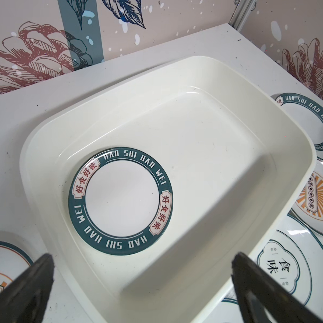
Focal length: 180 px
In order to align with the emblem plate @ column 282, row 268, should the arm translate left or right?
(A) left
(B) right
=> B
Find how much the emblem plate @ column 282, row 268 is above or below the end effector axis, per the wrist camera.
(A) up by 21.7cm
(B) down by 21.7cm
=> B
